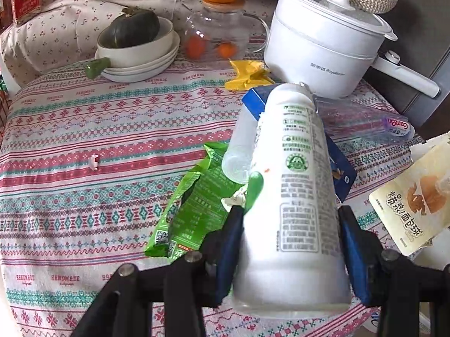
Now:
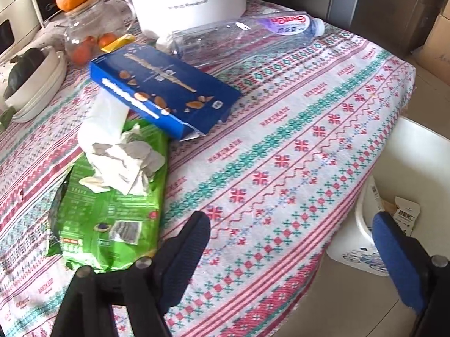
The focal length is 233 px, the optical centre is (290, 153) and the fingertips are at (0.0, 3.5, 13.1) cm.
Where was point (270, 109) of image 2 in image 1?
[370, 193]
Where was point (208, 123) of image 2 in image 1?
[344, 194]
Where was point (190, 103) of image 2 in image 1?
[333, 172]
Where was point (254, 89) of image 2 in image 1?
[361, 171]
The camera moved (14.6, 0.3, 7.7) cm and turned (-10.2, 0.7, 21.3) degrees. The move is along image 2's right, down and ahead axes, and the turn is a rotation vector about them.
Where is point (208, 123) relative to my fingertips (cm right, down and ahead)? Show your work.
Same point in image 1: (344, 194)
Lens distortion: small
Corrected for the turn = (344, 194) rotated by (10.2, -0.7, -21.3) degrees = (344, 131)
Shift in x = 344 − 208 = 136 px
Pixels from centre = 344 − 290 = 54 px
Depth = (focal length × move right − pixels from centre × move ahead) ÷ shift = (233 × 14.6 − 54 × 7.7) ÷ 136 = (3401.8 − 415.8) ÷ 136 = 2986 ÷ 136 = 22.0 cm
Right of the camera ≈ -8.1 cm
Down from the camera ≈ -3.0 cm
From the fingertips = (right, down, depth) − fingertips = (-8.1, -3.0, 22.0) − (0.0, 3.5, 13.1) = (-8.1, -6.5, 8.9) cm
Between the fingers? no
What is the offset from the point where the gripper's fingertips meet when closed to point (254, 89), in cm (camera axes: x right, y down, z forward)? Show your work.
Same point in image 1: (361, 171)
Lens distortion: small
Corrected for the turn = (361, 171) rotated by (10.2, -0.7, -21.3) degrees = (353, 104)
Shift in x = 353 − 254 = 99 px
Pixels from centre = 353 − 290 = 63 px
Depth = (focal length × move right − pixels from centre × move ahead) ÷ shift = (233 × 14.6 − 63 × 7.7) ÷ 99 = (3401.8 − 485.1) ÷ 99 = 2916.7 ÷ 99 = 29.5 cm
Right of the camera ≈ -4.7 cm
Down from the camera ≈ -8.3 cm
From the fingertips = (right, down, depth) − fingertips = (-4.7, -8.3, 29.5) − (0.0, 3.5, 13.1) = (-4.7, -11.8, 16.4) cm
Between the fingers? no
